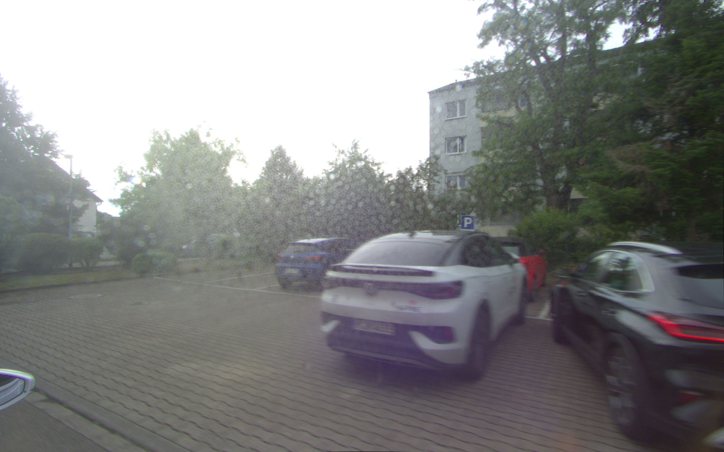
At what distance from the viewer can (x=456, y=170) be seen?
2960cm

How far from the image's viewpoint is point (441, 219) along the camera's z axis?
13.4 metres

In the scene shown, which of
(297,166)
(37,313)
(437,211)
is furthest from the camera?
(297,166)

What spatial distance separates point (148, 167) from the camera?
14.3 metres

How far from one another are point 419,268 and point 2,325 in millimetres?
7287

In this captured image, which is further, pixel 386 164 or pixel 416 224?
pixel 386 164

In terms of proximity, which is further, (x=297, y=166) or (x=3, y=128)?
(x=297, y=166)

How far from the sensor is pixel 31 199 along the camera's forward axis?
20.7m

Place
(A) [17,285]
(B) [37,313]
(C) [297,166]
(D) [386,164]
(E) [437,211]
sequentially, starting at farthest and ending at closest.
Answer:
(C) [297,166]
(D) [386,164]
(E) [437,211]
(A) [17,285]
(B) [37,313]

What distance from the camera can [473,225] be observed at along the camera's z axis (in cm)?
1319

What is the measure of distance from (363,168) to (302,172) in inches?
686

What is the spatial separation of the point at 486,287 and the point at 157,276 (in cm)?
1275

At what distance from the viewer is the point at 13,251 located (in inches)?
449

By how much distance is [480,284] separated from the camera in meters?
4.08

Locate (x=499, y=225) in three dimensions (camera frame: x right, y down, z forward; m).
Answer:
(10.66, -0.58, 28.86)

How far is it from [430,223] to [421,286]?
10.5m

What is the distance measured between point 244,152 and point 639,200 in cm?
1506

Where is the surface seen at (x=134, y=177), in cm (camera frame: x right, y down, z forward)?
(-939, -217, 1521)

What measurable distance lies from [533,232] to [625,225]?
255 centimetres

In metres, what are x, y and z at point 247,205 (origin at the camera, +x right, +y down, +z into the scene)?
(-5.33, -1.20, 17.11)

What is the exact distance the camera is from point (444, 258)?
12.8 feet

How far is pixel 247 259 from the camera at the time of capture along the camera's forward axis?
1794 cm

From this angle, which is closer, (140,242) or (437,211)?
(437,211)
